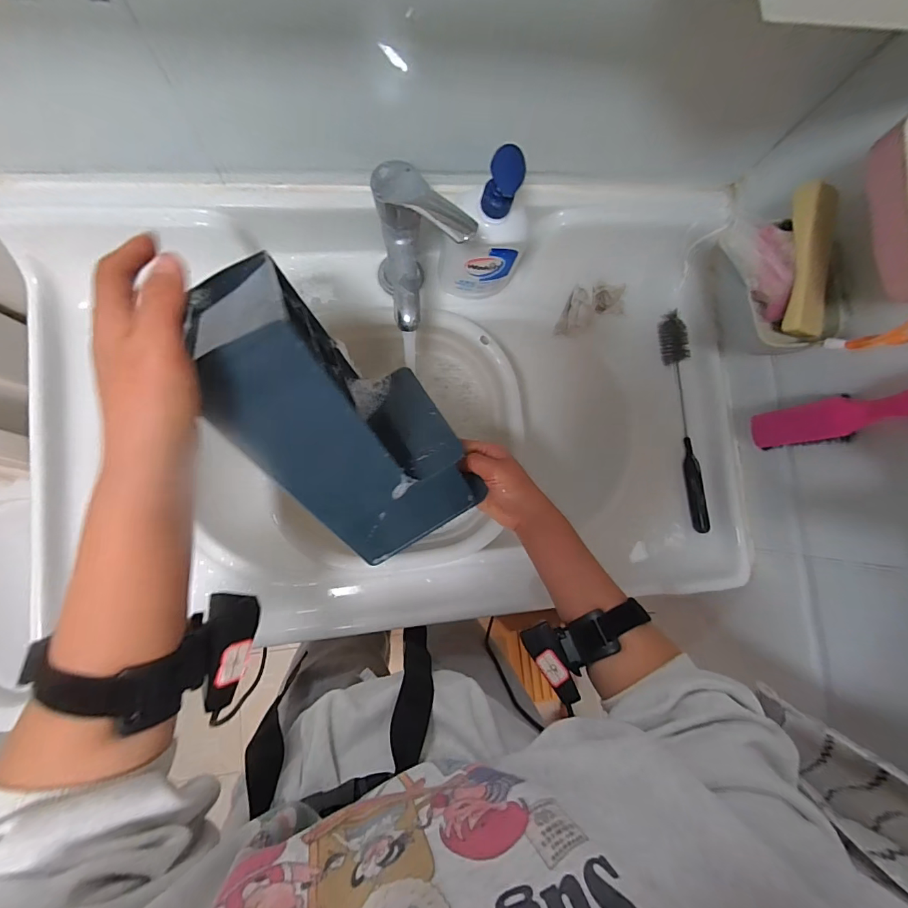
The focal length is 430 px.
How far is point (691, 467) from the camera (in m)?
0.556
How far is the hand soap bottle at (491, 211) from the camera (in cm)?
47.0
